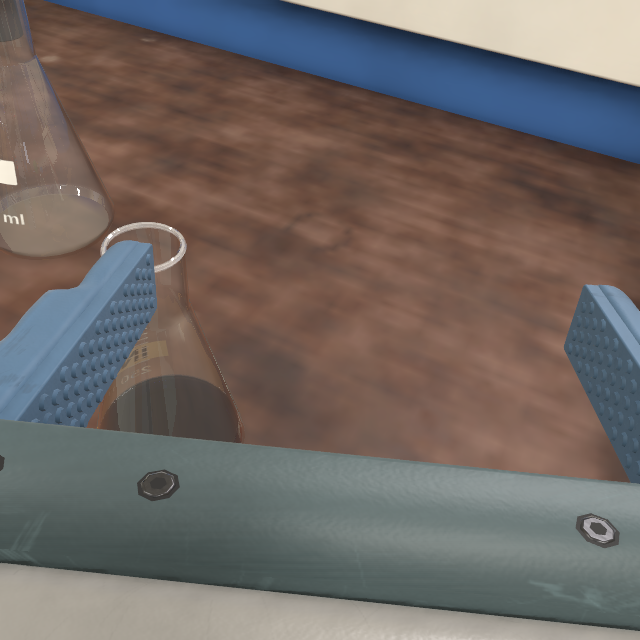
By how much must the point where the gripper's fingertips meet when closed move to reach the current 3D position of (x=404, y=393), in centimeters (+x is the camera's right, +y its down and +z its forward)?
(4.4, 5.5, 23.9)

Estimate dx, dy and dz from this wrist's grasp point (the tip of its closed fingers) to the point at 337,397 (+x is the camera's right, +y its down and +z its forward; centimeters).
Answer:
(0.0, 5.6, 23.2)

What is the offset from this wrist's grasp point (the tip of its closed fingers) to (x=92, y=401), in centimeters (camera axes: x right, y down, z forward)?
(-5.8, 2.3, -3.6)

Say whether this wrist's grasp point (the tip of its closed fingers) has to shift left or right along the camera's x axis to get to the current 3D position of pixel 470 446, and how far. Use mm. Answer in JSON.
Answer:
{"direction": "right", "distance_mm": 81}

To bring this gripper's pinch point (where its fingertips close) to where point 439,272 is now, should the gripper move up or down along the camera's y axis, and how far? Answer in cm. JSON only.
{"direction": "up", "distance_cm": 3.2}

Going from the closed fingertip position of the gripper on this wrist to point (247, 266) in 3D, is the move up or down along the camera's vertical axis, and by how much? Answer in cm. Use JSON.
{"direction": "up", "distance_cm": 3.6}

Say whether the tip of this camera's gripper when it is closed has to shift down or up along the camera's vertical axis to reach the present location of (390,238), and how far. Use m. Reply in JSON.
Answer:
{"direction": "up", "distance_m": 0.064}

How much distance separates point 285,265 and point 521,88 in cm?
38.0

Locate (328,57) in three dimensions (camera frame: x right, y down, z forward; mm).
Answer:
(11, -325, 760)

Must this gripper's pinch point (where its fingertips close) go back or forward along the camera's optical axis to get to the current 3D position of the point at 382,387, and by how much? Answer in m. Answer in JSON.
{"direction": "forward", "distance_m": 0.241}

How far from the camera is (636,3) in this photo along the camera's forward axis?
0.563 metres

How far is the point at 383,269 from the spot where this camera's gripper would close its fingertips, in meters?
0.338

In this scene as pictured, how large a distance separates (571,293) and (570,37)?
282mm

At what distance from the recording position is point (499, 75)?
68.3 centimetres

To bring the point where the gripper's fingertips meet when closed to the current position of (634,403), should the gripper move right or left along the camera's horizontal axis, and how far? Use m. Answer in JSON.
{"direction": "right", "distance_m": 0.052}

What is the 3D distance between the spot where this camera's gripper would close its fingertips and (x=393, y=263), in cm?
34.7

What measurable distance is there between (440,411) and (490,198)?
279mm

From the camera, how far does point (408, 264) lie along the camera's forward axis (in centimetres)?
50.5

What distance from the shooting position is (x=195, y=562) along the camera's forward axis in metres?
0.062

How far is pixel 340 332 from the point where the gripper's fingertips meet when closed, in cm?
27.7
